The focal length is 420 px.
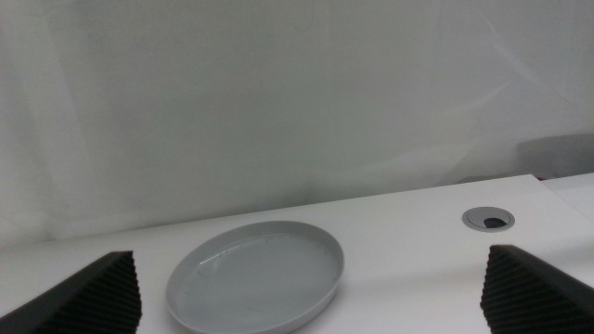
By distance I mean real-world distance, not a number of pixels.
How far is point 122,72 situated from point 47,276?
0.908 feet

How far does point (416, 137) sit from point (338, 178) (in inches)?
5.02

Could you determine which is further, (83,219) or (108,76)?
(83,219)

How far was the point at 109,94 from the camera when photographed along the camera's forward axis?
0.539 meters

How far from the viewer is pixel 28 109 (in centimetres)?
54.3

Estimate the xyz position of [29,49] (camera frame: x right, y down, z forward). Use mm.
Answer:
(-327, -142, 513)

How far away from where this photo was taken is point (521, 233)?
18.60 inches

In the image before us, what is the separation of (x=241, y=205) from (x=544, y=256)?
15.19 inches

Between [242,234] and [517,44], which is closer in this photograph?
[242,234]

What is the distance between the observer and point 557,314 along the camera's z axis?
3.59 inches

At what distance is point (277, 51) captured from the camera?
540 millimetres

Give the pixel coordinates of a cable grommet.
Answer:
[488,217]

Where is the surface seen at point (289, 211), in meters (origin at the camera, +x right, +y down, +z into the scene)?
(-0.012, 0.066, 0.602)

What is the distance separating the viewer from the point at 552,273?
9.8 centimetres

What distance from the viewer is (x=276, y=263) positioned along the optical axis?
0.472 metres

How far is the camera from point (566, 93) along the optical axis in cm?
61.7

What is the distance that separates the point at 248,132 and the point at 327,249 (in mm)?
201

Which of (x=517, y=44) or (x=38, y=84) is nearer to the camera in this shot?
(x=38, y=84)
